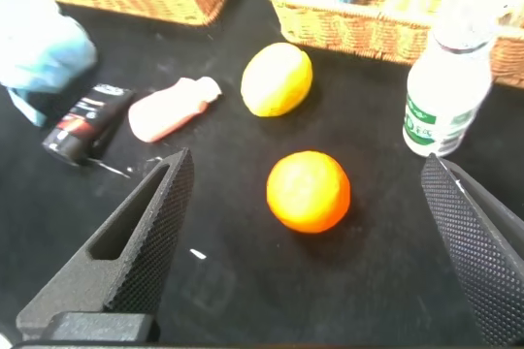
Lengthwise, the pink bottle seen at (160, 112) comes in at around 121 millimeters.
The pink bottle seen at (160, 112) is roughly 49 millimeters across.
From where the picture was taken, the pink bottle seen at (160, 112) is about 377 millimeters away.
